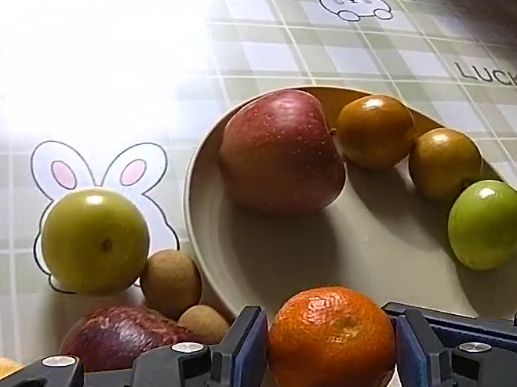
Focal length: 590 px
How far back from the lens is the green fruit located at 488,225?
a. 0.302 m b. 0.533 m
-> a. 0.302 m
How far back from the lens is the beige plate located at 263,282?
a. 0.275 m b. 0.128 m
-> a. 0.275 m
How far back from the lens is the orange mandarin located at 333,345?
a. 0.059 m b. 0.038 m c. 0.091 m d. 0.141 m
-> d. 0.141 m
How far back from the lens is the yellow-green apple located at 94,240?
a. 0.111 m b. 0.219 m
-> b. 0.219 m
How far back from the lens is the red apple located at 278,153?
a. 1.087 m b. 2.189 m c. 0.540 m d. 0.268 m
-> d. 0.268 m
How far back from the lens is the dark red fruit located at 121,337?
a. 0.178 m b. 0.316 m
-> a. 0.178 m
